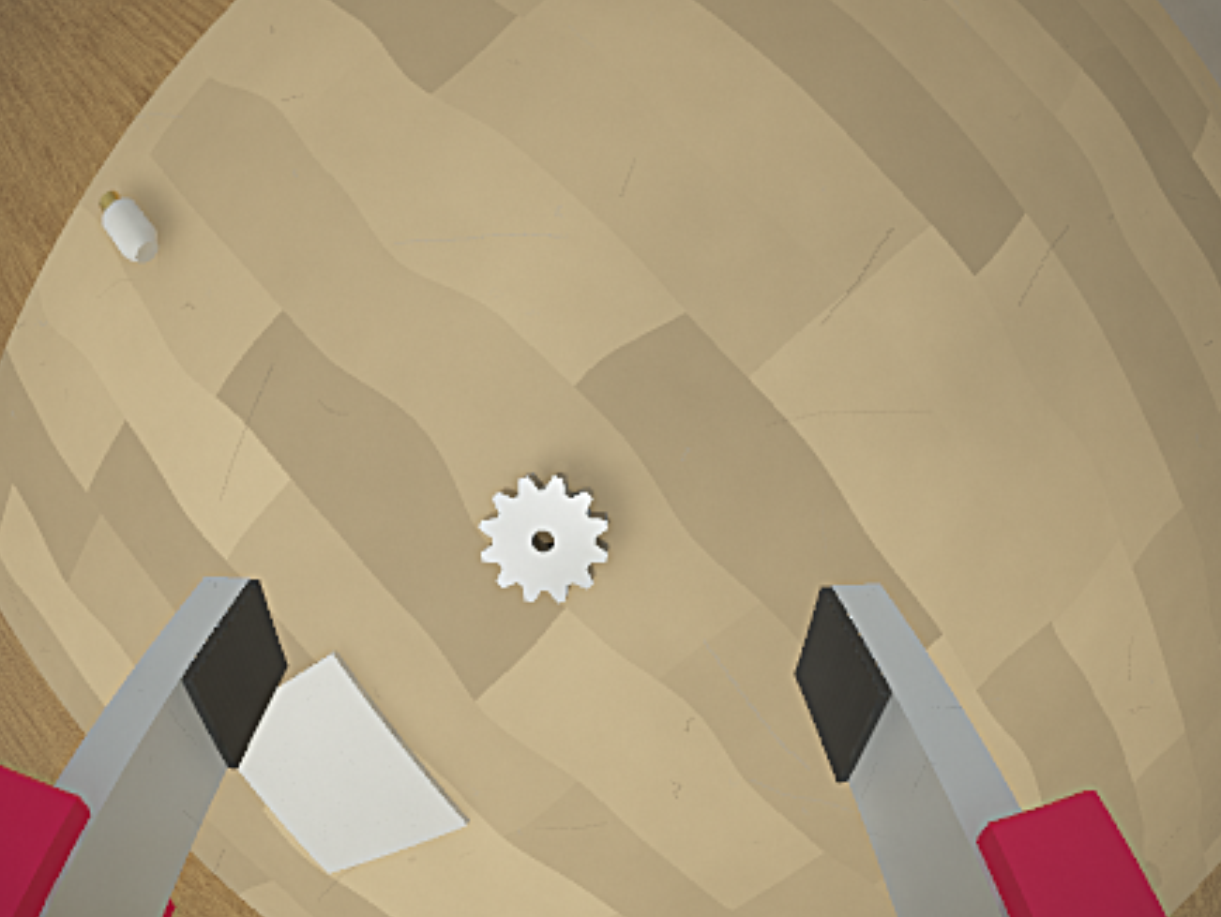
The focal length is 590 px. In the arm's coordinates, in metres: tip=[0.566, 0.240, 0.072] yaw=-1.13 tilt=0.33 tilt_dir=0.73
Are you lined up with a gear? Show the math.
Gear: pixel (535, 555)
Going straight down, the gripper lands at: (570, 545)
Offset right in the image ≈ -0.010 m
Offset up in the image ≈ -0.003 m
Image right, in the arm's axes = (cos(yaw), sin(yaw)) = (cos(-1.13), sin(-1.13)) = (0.427, -0.904)
Image up, in the arm's axes = (-sin(yaw), cos(yaw)) = (0.904, 0.427)
Move = offset right * image right + offset up * image up = -0.010 * (0.427, -0.904) + (-0.003) * (0.904, 0.427) = (-0.007, 0.008) m
Target = tip + move = (0.566, 0.240) + (-0.007, 0.008) = (0.559, 0.248) m
Distance to move = sqrt((-0.007)^2 + 0.008^2) = 0.011 m
Lined up (within 0.02 m)? 0.011 < 0.02, so yes
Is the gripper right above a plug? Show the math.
Plug: pixel (128, 226)
Going straight down, the gripper lands at: (570, 545)
Offset right in the image ≈ -0.173 m
Offset up in the image ≈ 0.120 m
Image right, in the arm's axes = (cos(yaw), sin(yaw)) = (cos(-1.13), sin(-1.13)) = (0.427, -0.904)
Image up, in the arm's axes = (-sin(yaw), cos(yaw)) = (0.904, 0.427)
Move = offset right * image right + offset up * image up = -0.173 * (0.427, -0.904) + 0.120 * (0.904, 0.427) = (0.035, 0.208) m
Target = tip + move = (0.566, 0.240) + (0.035, 0.208) = (0.601, 0.448) m
Distance to move = sqrt(0.035^2 + 0.208^2) = 0.211 m
Lined up (within 0.02 m)? 0.211 >= 0.02, so no
